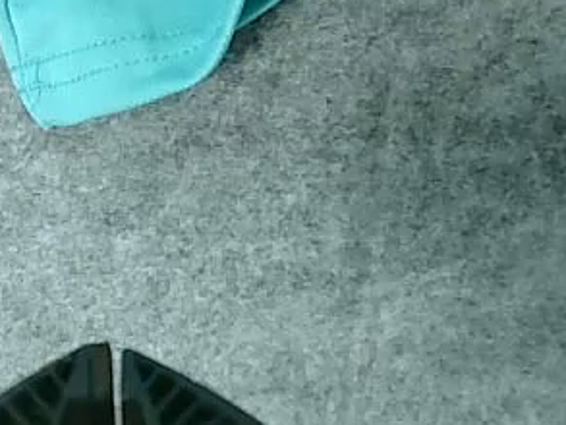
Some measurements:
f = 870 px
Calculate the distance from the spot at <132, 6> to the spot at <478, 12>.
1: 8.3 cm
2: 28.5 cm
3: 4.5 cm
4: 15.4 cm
1
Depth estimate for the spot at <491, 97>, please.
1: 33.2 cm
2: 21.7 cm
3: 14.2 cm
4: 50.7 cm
2
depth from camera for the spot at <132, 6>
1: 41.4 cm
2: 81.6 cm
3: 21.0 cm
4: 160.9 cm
3
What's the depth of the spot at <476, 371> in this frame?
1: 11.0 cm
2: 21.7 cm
2
